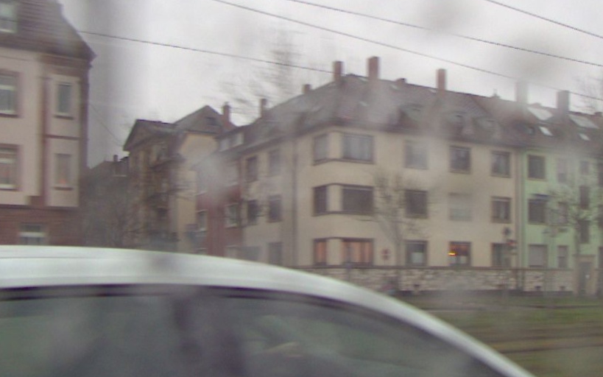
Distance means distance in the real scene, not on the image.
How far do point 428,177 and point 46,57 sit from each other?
4438 centimetres

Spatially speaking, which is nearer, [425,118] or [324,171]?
[324,171]

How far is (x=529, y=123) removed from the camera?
5528cm

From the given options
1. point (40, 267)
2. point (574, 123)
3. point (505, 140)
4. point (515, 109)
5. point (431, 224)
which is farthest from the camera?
point (515, 109)

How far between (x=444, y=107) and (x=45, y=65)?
48.2 metres

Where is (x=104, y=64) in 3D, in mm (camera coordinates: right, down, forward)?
(-1287, -772, 4843)

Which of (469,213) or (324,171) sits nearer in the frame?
(324,171)

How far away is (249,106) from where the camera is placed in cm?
1963

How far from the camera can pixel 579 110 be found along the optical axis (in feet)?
85.5

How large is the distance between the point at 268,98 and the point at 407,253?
2912cm

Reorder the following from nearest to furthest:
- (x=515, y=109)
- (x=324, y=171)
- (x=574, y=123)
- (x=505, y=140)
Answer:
(x=574, y=123), (x=324, y=171), (x=505, y=140), (x=515, y=109)

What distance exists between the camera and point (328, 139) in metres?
44.7

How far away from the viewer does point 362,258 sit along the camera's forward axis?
4490cm

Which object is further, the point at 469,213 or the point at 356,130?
the point at 469,213

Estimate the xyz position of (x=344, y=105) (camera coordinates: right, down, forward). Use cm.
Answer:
(269, -497, 4633)

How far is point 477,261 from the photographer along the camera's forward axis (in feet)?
162

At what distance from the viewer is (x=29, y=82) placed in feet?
118

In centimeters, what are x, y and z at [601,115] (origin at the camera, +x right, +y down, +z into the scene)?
(1048, -244, 2560)

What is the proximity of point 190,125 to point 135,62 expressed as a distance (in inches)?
2617

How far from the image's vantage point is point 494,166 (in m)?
51.8

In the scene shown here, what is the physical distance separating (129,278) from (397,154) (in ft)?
150

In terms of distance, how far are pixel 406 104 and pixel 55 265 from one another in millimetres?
48699

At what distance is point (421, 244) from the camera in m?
47.6
